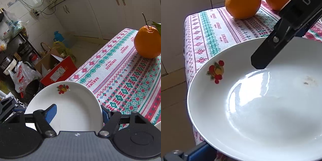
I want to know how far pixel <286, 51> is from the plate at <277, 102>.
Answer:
7.2 cm
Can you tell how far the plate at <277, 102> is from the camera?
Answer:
18.8 cm
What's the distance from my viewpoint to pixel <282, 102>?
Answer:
18.7 cm
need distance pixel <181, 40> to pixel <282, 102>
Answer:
98.1 cm
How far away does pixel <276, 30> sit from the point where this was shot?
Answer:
15.9 cm
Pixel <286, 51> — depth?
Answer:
22.6 cm
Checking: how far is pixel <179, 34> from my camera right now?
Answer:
101.8 cm
